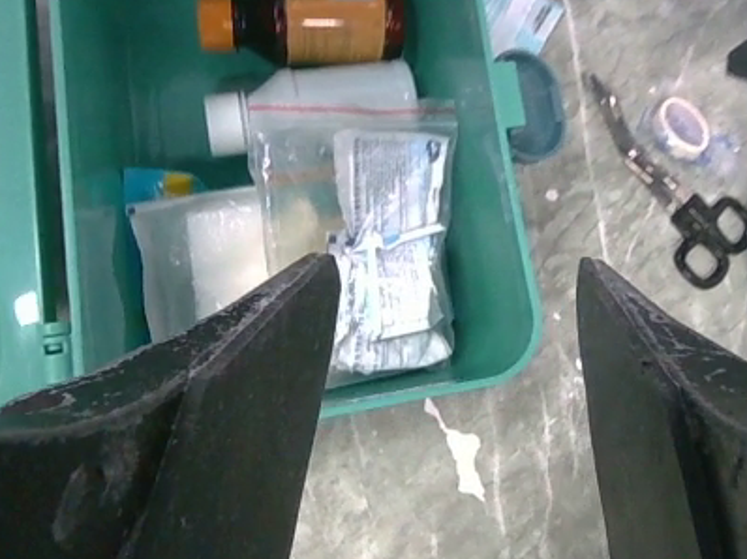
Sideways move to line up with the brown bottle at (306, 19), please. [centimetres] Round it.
9 cm left
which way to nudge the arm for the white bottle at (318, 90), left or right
Left
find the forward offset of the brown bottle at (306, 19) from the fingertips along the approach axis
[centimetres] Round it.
Roughly 21 cm
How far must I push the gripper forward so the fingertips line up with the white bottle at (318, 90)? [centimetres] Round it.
Roughly 18 cm
